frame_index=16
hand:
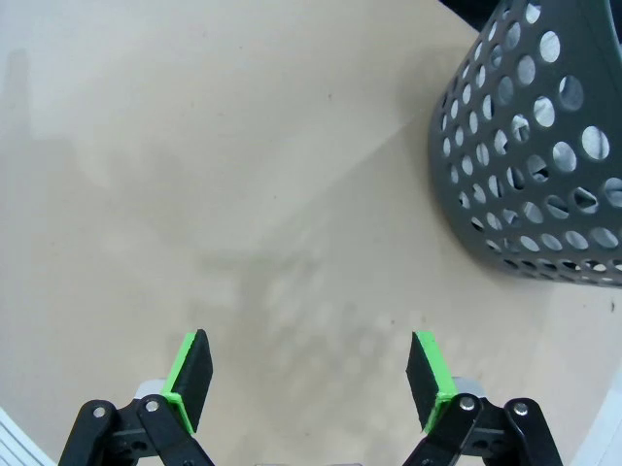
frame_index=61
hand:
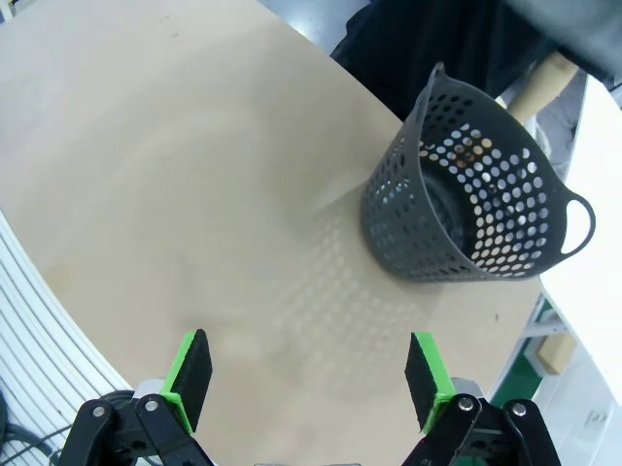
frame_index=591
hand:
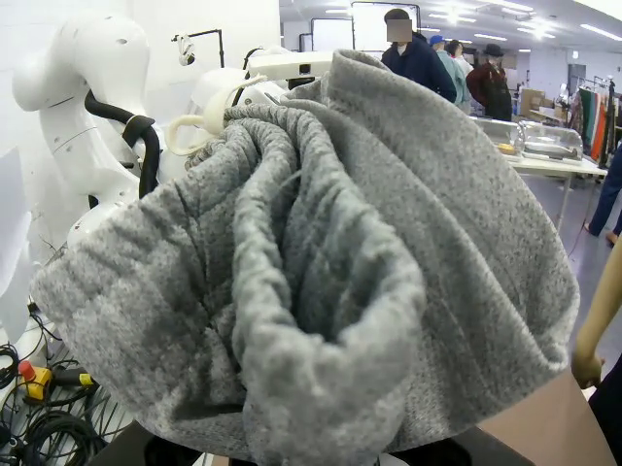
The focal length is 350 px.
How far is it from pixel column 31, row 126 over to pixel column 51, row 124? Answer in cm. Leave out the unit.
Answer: 240.6
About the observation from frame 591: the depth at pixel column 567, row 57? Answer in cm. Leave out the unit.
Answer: 406.0
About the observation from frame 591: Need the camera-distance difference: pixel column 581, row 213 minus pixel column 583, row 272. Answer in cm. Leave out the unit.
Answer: 82.1
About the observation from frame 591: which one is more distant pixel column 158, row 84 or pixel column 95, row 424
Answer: pixel column 158, row 84
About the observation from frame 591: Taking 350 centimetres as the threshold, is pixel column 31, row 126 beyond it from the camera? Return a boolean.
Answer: False
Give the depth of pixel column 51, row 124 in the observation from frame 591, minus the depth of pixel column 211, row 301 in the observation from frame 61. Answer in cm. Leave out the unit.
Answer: 8.8
